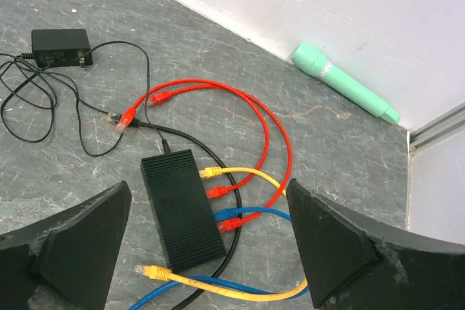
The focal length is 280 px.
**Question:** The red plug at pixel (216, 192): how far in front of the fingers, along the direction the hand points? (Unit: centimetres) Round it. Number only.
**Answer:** 11

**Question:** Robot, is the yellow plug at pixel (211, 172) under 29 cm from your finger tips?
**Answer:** Yep.

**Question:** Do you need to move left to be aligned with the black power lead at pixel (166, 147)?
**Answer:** Yep.

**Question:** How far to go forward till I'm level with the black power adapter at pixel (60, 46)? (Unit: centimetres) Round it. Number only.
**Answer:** 27

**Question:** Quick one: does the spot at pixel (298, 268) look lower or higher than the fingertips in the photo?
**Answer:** Lower.

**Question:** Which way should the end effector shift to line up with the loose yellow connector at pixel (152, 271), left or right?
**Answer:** left

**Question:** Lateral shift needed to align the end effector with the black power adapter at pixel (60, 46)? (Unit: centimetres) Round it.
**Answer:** left 21

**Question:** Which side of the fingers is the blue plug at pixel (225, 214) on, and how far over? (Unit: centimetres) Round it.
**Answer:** right 2

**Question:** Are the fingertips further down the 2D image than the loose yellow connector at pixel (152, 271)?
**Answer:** Nope.

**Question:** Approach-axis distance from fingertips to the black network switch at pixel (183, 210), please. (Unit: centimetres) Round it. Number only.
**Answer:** 8

